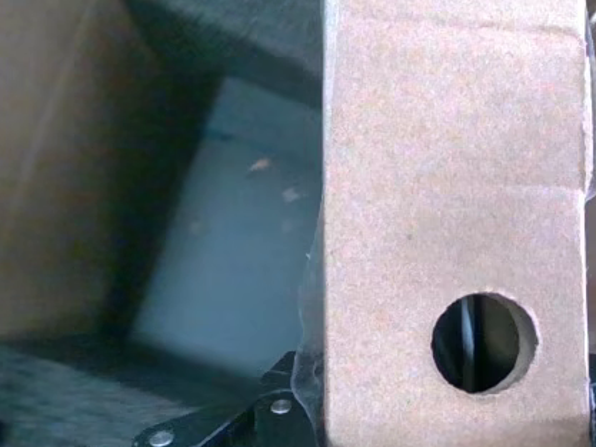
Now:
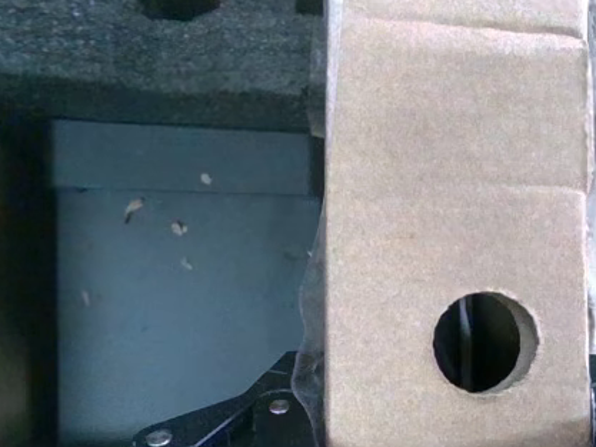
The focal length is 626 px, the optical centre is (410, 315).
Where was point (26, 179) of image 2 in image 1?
[184, 116]
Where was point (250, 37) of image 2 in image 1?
hidden
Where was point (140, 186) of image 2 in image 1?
[276, 152]
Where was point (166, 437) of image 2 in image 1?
on the gripper
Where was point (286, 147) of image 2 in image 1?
hidden
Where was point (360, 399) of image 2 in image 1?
moved
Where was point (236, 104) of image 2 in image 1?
hidden
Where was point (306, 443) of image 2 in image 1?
on the gripper
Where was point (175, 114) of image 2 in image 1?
hidden
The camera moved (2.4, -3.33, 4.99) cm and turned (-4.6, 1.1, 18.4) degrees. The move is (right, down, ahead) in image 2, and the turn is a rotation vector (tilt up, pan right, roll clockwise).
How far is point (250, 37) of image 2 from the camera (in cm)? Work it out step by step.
In image 1: hidden, so can't triangulate
Depth: about 31.3 cm
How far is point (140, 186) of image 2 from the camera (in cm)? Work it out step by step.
In image 1: (276, 152)
Lens distortion: small
Without the rotation = (276, 152) rotated by (4.6, -1.1, -18.4) degrees = (207, 152)
Disparity in x = 207 - 140 = 67 px
Pixels from centre = 207 - 410 = -203 px
Depth = (focal length * move right - pixels from centre * move ahead) / disparity = (626 * 2.4 - (-203) * 4.99) / 67 = (1502.4 - (-1012.97)) / 67 = 2515.37 / 67 = 37.5 cm
